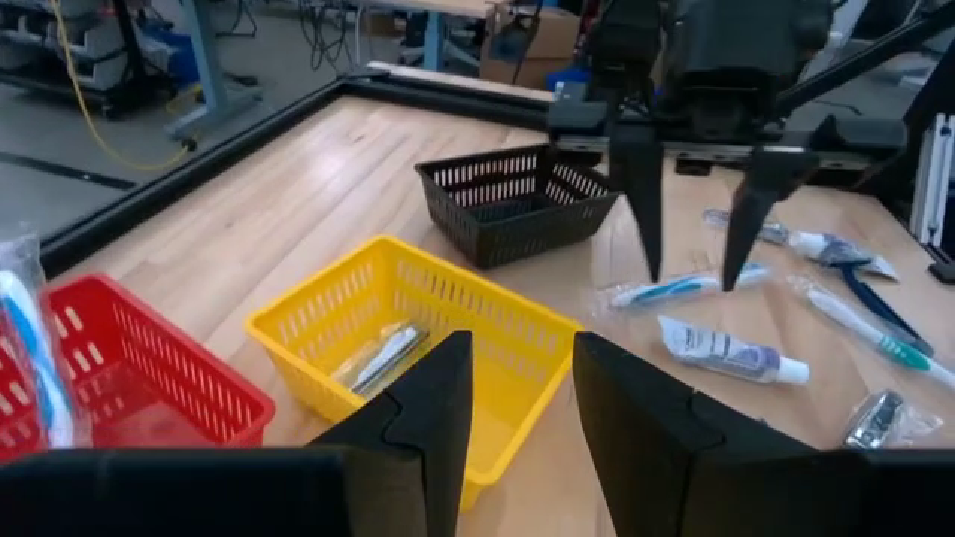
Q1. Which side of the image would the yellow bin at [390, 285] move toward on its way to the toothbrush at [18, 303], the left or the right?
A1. Left.

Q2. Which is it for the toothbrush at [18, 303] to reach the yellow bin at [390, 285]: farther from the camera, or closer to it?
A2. Farther.

